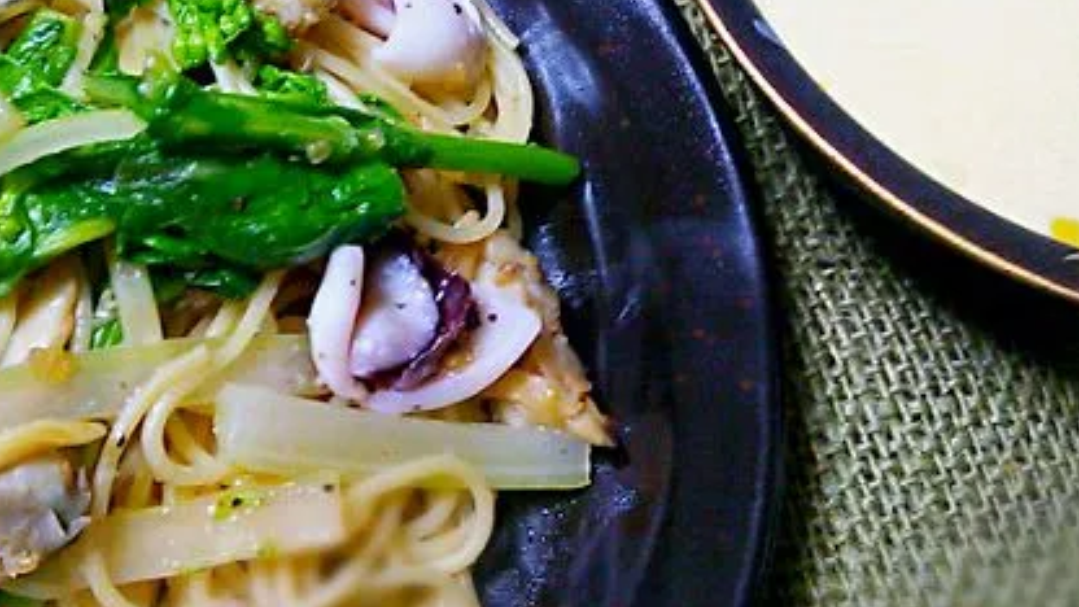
The sliced onion at pixel x=387, y=442 appears at a camera distance of 14.0in.
The real-world length of the sliced onion at pixel x=387, y=442 comes to approximately 2.3in.
Going straight from the sliced onion at pixel x=387, y=442 to the green leafy vegetable at pixel x=317, y=133 covers 1.9in.
